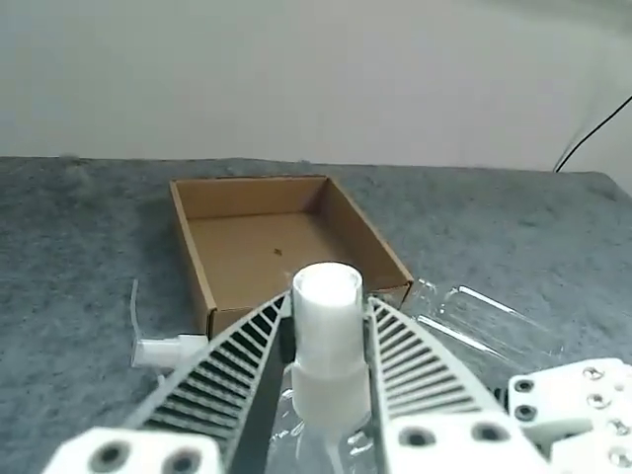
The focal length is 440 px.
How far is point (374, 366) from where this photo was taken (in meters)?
0.101

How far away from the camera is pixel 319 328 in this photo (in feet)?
0.416

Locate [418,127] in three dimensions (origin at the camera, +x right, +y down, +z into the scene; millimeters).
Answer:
(143, -152, 621)

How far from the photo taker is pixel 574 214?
0.617 meters

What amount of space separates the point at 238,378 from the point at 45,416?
257 mm

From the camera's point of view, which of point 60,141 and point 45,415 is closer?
point 45,415

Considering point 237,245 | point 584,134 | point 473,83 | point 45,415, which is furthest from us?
point 584,134

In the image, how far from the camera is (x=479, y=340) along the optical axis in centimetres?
39.7

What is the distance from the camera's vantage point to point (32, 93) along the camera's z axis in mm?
482

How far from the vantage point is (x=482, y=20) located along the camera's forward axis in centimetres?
54.4

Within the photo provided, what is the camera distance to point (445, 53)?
561mm

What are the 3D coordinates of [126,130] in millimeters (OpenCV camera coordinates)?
(-224, -126, 531)

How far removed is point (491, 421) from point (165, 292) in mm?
343

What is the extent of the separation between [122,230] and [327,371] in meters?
0.363

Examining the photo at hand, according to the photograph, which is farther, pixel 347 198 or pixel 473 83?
pixel 473 83

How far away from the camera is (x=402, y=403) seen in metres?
0.088

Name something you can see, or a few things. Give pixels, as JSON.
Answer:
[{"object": "cardboard box", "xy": [198, 257]}]

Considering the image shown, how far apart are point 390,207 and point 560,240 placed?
21.7cm
